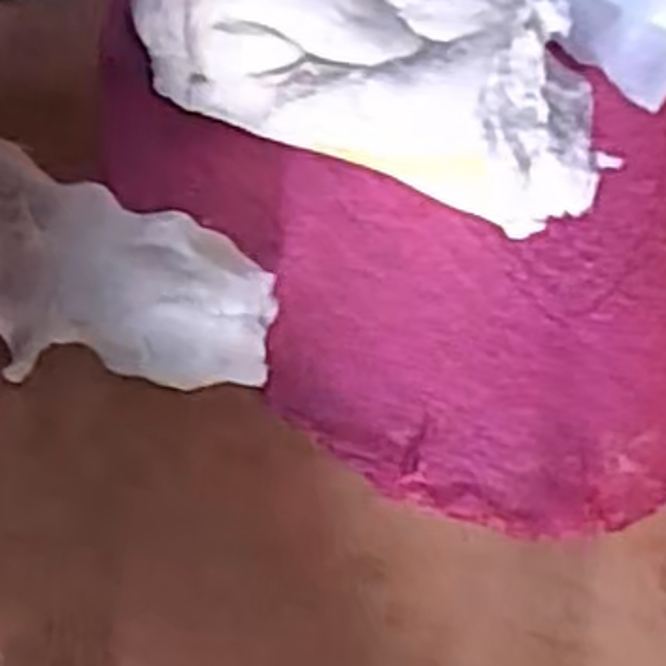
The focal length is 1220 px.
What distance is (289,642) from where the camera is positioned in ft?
1.56

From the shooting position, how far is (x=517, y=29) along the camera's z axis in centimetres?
45.9

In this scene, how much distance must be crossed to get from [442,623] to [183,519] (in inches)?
4.16

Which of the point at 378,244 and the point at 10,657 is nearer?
the point at 10,657

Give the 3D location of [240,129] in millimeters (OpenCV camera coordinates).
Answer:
(-39, -85, 507)

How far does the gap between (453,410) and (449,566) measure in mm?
61

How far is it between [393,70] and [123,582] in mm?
220

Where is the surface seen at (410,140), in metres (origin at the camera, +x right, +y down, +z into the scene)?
(0.029, -0.073, 0.467)

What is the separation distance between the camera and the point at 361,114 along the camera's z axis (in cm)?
46.0

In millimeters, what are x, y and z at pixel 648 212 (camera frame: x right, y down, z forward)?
(128, -51, 525)

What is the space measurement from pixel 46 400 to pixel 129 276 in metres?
0.07

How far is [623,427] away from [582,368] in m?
0.03

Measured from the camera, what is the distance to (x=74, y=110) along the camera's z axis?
1.673 ft

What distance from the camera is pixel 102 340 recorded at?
470 millimetres

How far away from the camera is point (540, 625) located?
49.2 cm

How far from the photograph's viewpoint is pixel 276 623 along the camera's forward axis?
47.7 cm

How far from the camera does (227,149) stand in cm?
50.8

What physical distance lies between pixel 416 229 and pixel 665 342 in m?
0.11

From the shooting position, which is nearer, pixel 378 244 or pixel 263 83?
pixel 263 83

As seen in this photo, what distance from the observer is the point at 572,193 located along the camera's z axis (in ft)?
1.64
